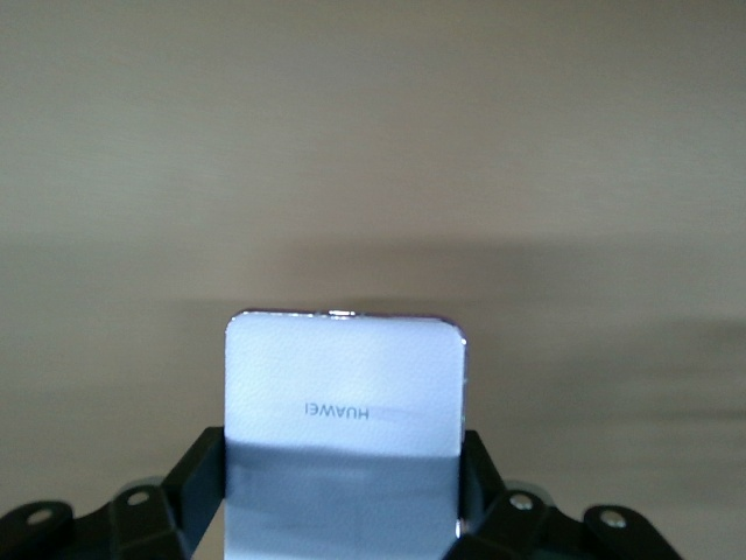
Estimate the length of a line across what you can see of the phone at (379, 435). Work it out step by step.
Real size ≈ 7.3 cm
Edge pixels: (225, 435), (463, 435)
Apparent size = 463 - 225 = 238 px
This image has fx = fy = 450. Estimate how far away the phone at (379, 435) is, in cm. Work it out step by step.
Distance from the camera = focal length * real size / apparent size = 450 * 7.3 / 238 = 13.8 cm
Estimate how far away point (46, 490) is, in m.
0.219
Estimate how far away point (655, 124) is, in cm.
21.0
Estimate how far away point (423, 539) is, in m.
0.134
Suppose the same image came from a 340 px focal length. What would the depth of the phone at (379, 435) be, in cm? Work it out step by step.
Distance from the camera = focal length * real size / apparent size = 340 * 7.3 / 238 = 10.4 cm
